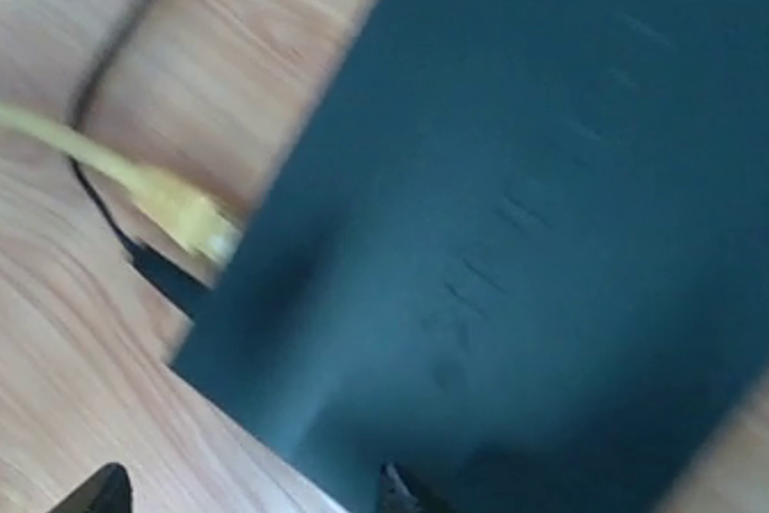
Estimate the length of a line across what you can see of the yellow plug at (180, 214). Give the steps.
Actual span: about 1.3 cm
Edge pixels: (164, 233), (203, 190)
Span in the image = sqrt((203 - 164)^2 + (233 - 190)^2) = 58 px
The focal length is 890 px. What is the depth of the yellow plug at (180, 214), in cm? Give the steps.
Depth = focal length * actual span / span in the image = 890 * 1.3 / 58 = 19.9 cm
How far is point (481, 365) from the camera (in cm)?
16.7
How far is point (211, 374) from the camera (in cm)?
19.3
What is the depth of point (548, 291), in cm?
16.1
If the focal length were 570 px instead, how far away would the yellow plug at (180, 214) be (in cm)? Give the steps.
Depth = focal length * actual span / span in the image = 570 * 1.3 / 58 = 12.8 cm
